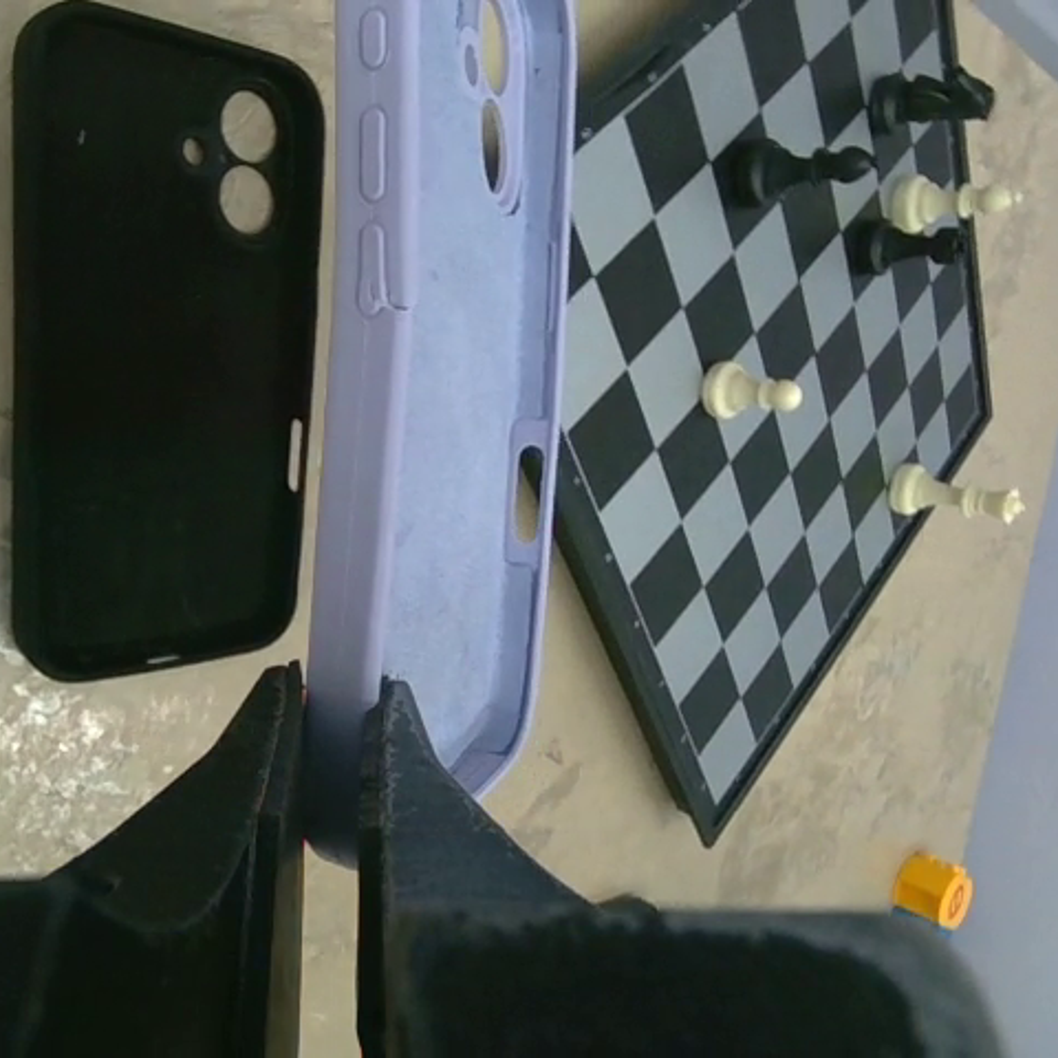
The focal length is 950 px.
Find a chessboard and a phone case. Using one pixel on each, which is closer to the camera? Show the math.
Chessboard: at (737, 538), depth ≈ 38.6 cm
Phone case: at (166, 303), depth ≈ 22.8 cm
Comparison: 22.8 < 38.6
Answer: phone case
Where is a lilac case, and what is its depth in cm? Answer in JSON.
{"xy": [450, 230], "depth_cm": 15.3}
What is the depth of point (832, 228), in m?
0.385
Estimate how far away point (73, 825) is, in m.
0.244
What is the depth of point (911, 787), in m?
0.645
